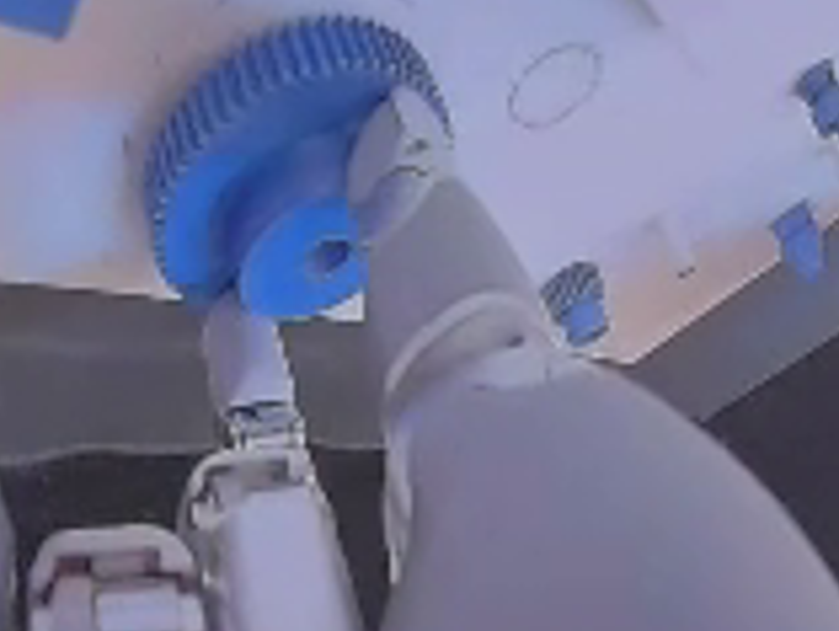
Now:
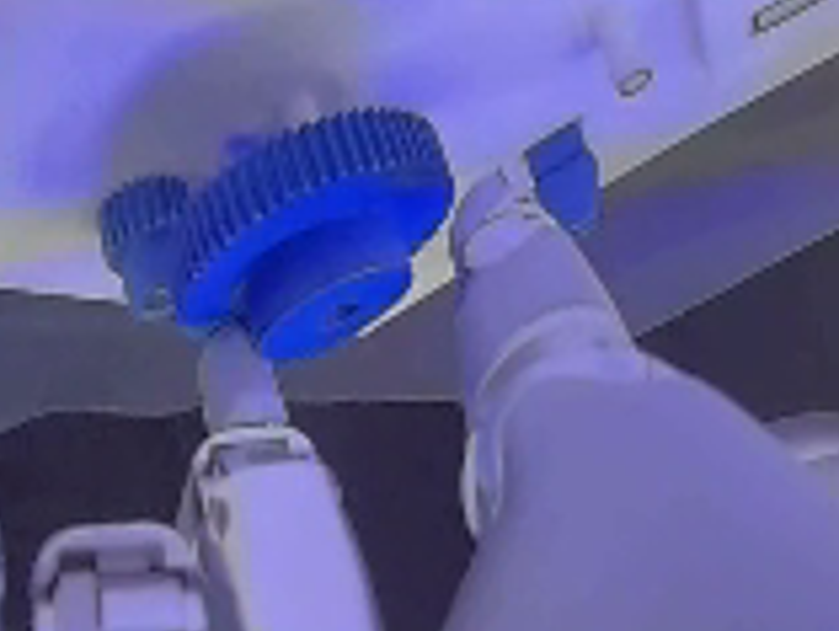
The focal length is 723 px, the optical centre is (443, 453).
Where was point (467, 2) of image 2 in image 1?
[774, 136]
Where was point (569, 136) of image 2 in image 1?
[811, 202]
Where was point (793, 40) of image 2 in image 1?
out of view
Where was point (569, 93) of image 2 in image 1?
[814, 175]
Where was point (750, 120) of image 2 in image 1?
out of view
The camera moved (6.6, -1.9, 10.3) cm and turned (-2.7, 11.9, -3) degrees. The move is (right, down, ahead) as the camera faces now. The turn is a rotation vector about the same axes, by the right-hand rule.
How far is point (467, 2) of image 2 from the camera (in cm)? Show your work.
In image 1: (774, 136)
Lens distortion: too large to triangulate
Depth ≈ 14.1 cm
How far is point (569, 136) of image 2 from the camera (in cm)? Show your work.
In image 1: (811, 202)
Lens distortion: too large to triangulate
Depth ≈ 20.7 cm
